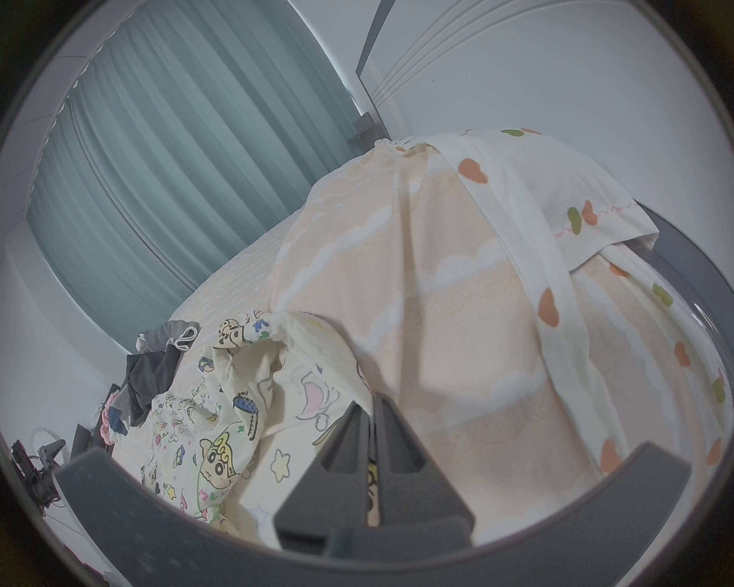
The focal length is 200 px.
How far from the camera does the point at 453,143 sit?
0.433ft

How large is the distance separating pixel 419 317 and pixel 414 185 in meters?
0.100

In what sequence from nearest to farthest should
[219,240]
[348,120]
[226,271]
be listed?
1. [226,271]
2. [348,120]
3. [219,240]

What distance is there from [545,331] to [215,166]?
1.555m

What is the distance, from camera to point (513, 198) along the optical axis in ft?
0.351

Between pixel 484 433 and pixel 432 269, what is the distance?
0.100 meters

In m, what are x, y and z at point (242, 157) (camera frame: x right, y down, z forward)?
(-0.757, -0.833, 0.938)

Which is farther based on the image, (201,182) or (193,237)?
(193,237)

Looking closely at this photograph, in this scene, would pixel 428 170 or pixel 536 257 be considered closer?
pixel 536 257

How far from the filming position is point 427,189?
13.0 cm

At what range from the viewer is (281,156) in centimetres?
101.0

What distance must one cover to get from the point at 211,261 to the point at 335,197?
59.28 inches

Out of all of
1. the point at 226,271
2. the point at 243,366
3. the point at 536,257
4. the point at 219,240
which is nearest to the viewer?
the point at 536,257

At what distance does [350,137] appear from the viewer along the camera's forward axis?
1076mm

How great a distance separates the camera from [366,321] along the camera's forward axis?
12.1 centimetres

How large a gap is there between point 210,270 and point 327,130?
131.4 cm

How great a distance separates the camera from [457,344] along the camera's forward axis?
0.343 ft

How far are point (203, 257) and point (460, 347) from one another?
1.699m

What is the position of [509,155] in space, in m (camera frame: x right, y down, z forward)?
(0.115, -0.110, 0.116)

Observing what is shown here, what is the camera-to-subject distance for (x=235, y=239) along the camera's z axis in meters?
1.212

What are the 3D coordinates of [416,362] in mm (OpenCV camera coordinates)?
(28, 38, 104)

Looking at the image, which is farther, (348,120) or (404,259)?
(348,120)

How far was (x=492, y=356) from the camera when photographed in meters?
0.098
